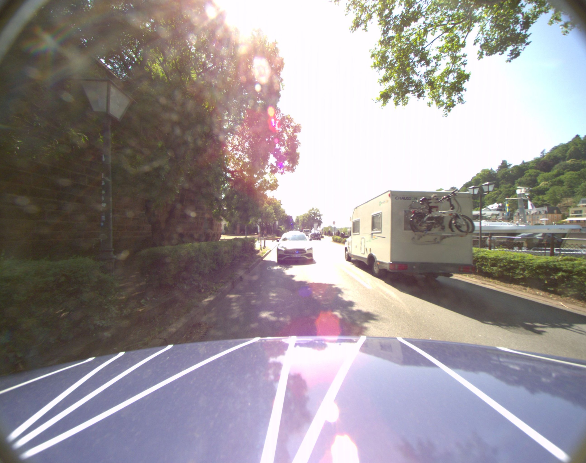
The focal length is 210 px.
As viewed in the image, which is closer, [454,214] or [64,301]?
[64,301]

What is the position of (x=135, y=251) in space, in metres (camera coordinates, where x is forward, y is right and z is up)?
(11.58, -8.96, -1.01)

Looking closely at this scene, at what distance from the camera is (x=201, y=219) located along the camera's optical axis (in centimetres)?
1645

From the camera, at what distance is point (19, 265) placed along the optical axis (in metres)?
6.24

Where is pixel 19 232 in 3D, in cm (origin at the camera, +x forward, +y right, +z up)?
(684, -914, 3)

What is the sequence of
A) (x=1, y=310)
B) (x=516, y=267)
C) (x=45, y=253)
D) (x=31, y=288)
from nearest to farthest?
(x=1, y=310) → (x=31, y=288) → (x=516, y=267) → (x=45, y=253)

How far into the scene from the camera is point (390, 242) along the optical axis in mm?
5339

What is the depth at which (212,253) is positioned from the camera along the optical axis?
5987 millimetres

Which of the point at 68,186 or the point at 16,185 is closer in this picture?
the point at 16,185

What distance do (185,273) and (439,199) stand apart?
5.99 m

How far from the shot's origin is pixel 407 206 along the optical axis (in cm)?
463

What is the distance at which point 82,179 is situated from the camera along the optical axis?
8889mm

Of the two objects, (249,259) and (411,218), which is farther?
(249,259)

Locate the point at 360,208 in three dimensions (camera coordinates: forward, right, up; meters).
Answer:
(7.83, 2.54, 0.95)

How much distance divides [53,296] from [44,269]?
267 inches

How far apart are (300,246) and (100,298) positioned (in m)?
8.33

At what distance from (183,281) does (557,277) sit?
8.54 meters

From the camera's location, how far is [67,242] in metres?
8.32

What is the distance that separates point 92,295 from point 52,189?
29.3 feet

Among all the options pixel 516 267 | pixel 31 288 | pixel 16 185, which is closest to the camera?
pixel 31 288

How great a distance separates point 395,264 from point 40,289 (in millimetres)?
5914

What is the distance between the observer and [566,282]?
446 cm

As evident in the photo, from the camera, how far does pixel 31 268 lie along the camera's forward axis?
20.0 ft
